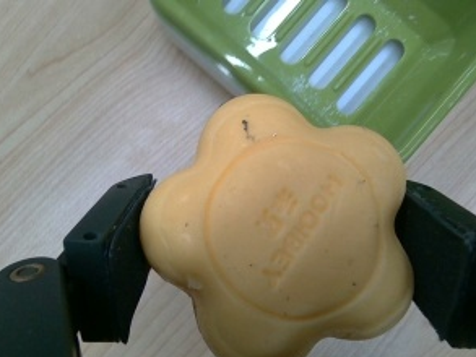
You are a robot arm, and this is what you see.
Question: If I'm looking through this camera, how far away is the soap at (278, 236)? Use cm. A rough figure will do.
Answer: approximately 7 centimeters

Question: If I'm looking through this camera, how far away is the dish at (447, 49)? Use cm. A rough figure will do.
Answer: approximately 15 centimeters

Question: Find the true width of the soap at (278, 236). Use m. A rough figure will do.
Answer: approximately 0.05 meters

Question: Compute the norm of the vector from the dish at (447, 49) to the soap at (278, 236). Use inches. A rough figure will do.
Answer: approximately 5 inches

